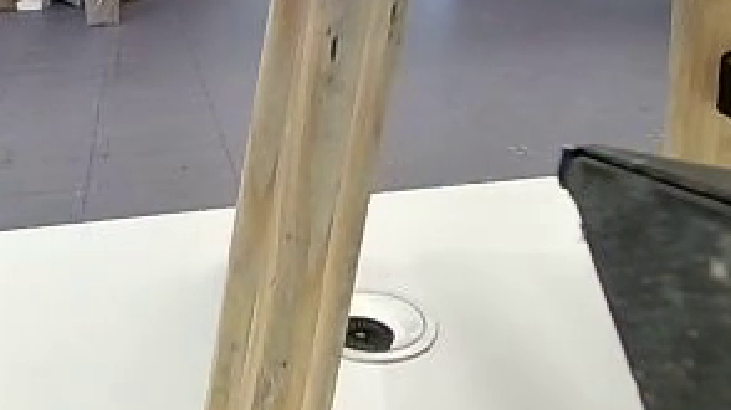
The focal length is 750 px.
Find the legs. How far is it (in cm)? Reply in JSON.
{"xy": [307, 200], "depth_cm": 20.6}
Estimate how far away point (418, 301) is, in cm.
37.8
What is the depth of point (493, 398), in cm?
30.4
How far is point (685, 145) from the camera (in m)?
0.315
